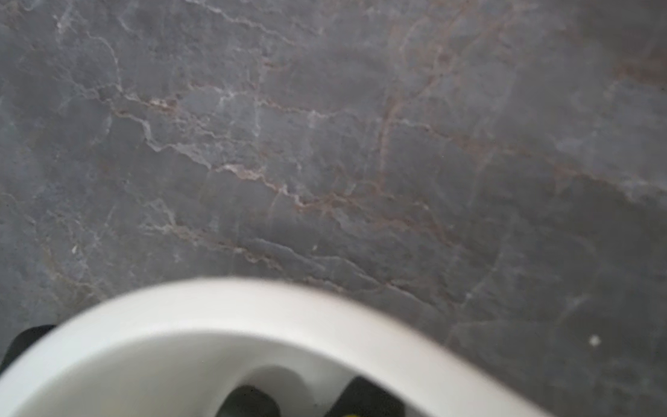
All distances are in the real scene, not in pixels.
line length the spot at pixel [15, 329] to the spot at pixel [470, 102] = 6.4 inches
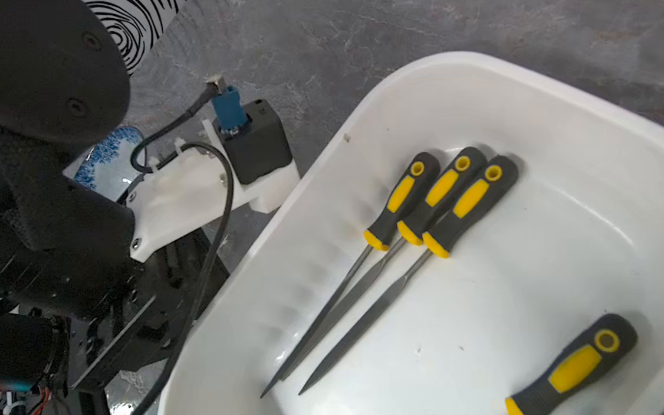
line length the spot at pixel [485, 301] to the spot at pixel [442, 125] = 3.6 inches
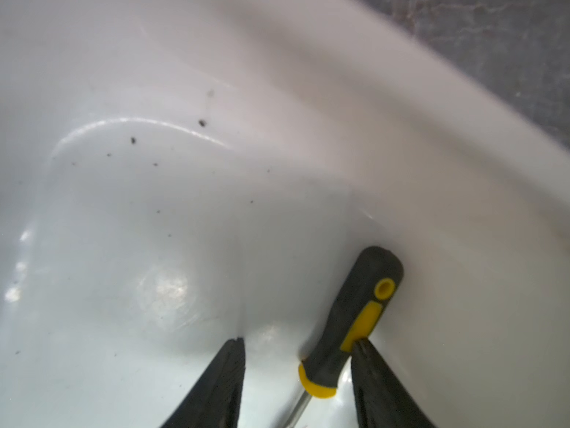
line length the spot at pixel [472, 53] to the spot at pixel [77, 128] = 5.4 inches
